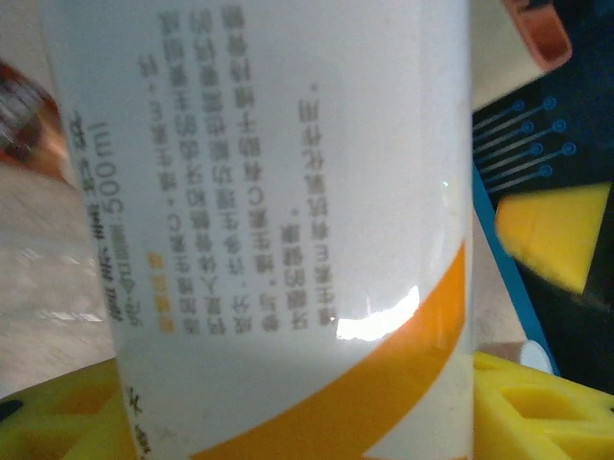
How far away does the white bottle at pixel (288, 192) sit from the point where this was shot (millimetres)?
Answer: 46 millimetres.
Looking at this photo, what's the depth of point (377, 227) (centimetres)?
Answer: 4.8 centimetres.
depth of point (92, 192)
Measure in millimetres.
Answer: 49 millimetres.
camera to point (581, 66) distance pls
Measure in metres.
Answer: 0.506 metres.
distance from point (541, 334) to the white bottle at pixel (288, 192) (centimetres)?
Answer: 71.7 centimetres.
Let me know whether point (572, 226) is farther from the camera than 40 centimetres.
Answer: No.
